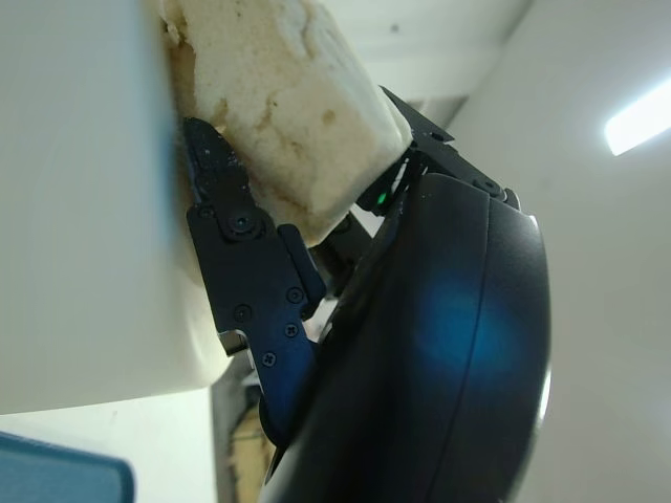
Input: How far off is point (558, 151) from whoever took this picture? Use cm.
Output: About 245.0 cm.
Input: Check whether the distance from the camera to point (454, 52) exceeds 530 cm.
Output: No.
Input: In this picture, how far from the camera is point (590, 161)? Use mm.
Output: About 2206 mm.
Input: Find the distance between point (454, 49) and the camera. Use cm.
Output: About 278.8 cm.
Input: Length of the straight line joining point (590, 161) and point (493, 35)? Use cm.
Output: About 135.6 cm.
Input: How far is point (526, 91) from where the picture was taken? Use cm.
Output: About 266.5 cm.
